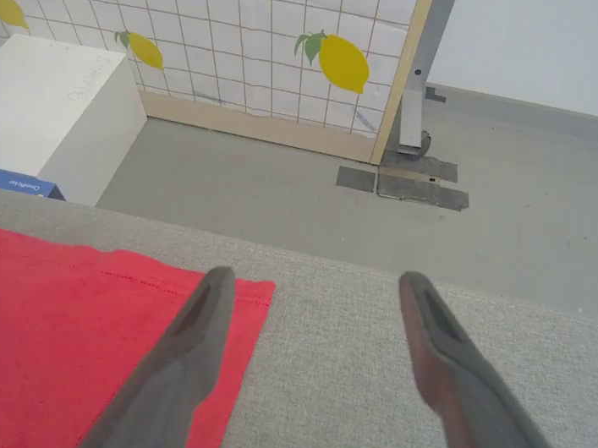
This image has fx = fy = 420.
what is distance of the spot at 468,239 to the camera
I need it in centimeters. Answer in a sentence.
Measured from the camera, the spot at 468,239 is 73.6 centimeters away.
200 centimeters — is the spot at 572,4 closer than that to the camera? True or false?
true
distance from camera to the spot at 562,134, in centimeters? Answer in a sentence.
Seen from the camera, the spot at 562,134 lies at a depth of 87.9 centimeters.
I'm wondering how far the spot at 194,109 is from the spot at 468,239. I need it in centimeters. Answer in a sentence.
The 3D distance between the spot at 468,239 and the spot at 194,109 comes to 56.0 centimeters.
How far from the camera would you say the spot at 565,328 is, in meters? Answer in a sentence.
The spot at 565,328 sits 0.277 meters from the camera.
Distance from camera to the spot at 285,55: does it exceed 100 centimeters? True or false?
false
